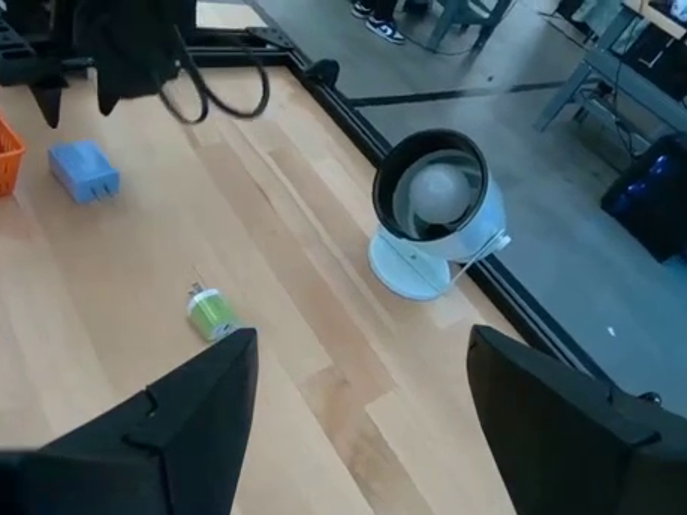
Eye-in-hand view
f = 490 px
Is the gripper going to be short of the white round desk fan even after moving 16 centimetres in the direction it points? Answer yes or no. Yes.
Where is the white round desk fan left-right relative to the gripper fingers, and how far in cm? Right: 9.6 centimetres.
